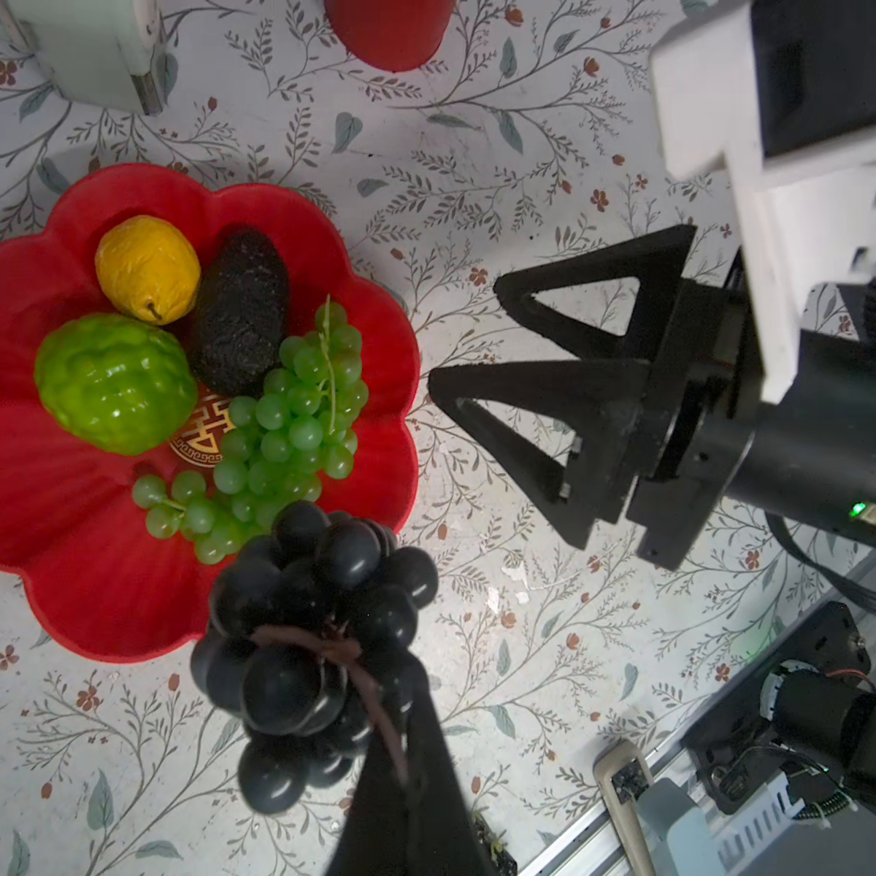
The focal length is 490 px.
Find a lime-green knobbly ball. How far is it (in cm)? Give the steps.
Location: (118, 387)
Opposite edges: (85, 439), (145, 323)
Apparent span = sqrt((145 - 85)**2 + (439 - 323)**2) = 131 px
True span ~ 6.1 cm
Distance = focal length * true span / apparent span = 490 * 6.1 / 131 = 22.8 cm
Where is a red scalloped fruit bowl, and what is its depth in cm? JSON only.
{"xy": [35, 509], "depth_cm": 26.4}
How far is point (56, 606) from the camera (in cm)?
24.9
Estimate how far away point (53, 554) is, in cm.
25.7
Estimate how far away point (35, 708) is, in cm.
28.3
